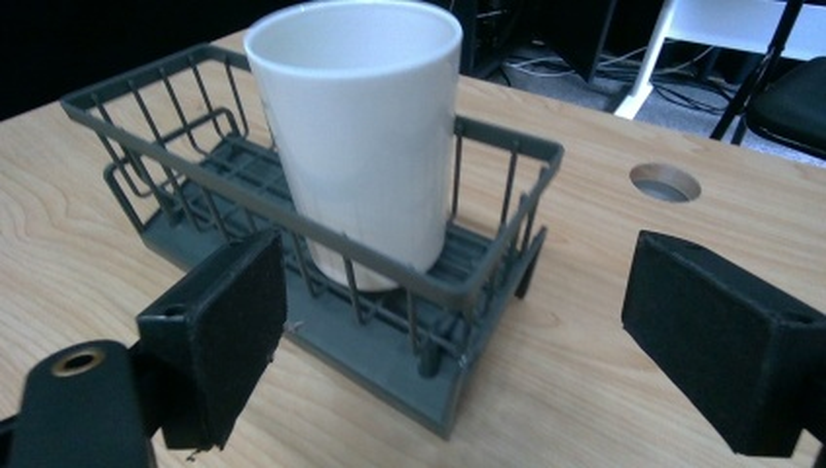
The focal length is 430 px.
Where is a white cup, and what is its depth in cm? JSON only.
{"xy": [353, 59], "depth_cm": 17.9}
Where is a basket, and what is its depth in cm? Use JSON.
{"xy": [193, 174], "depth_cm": 17.4}
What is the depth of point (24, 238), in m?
0.289
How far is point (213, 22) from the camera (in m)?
1.087
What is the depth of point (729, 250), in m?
0.269
